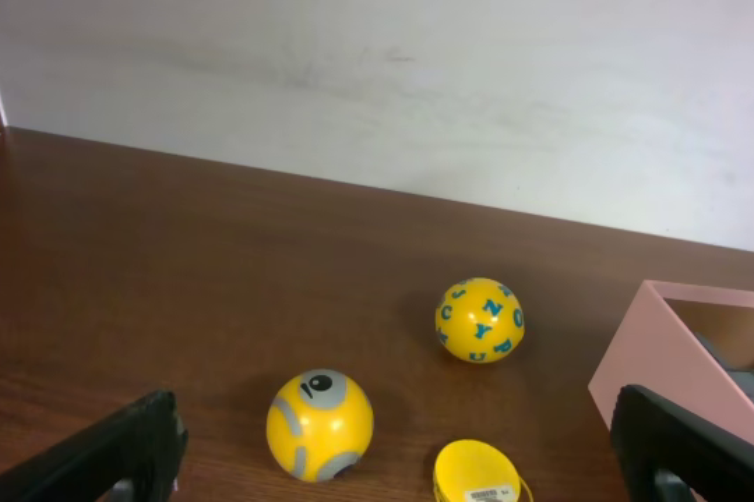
**Distance of the lettered ball at x=479, y=318 from the lens, in cm? Answer in JSON.**
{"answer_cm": 31.8}

**How should I move, left or right, to get my gripper in line with the yellow ball at x=321, y=410? Answer in JSON.**
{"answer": "left"}

**Left or right: which way must the jaws travel to line up with the lettered ball at x=479, y=318? Answer in JSON.**
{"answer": "right"}

**Along the gripper's pointing direction, would the yellow ball at x=321, y=410 lie beyond a 6 centimeters advance? Answer in JSON.**
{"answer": true}

